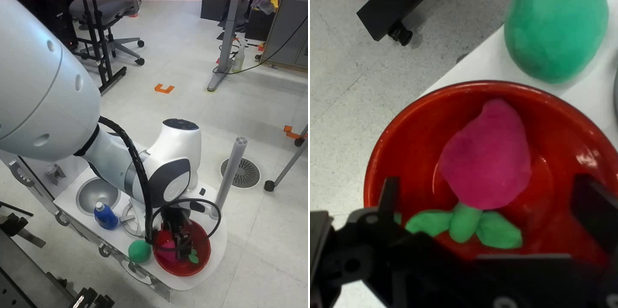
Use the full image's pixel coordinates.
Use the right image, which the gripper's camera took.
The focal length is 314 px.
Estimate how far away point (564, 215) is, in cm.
22.1
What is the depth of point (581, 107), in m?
0.235
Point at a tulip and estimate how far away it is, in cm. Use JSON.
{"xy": [486, 158], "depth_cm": 20.4}
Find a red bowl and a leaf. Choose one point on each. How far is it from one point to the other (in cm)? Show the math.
Red bowl: pixel (398, 145), depth ≈ 22.5 cm
Leaf: pixel (429, 222), depth ≈ 24.1 cm
Offset across the image ≈ 6.2 cm
Depth offset = 24.1 - 22.5 = 1.6 cm
Straight-line distance = sqrt(offset across the image^2 + depth offset^2) = sqrt(6.2^2 + 1.6^2) = 6.4 cm
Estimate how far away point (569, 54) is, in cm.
18.6
